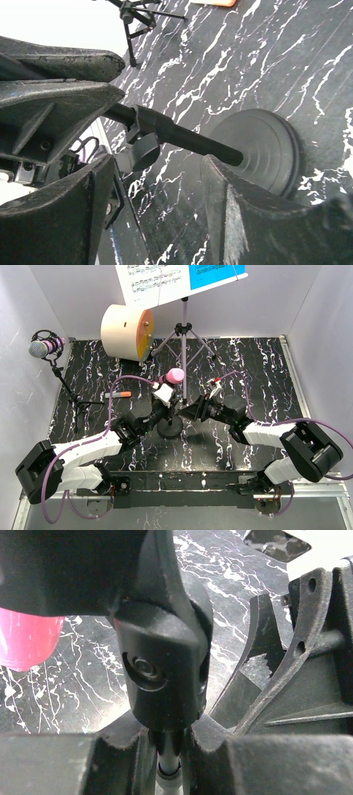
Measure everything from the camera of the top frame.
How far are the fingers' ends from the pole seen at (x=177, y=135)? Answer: 4.6 centimeters.
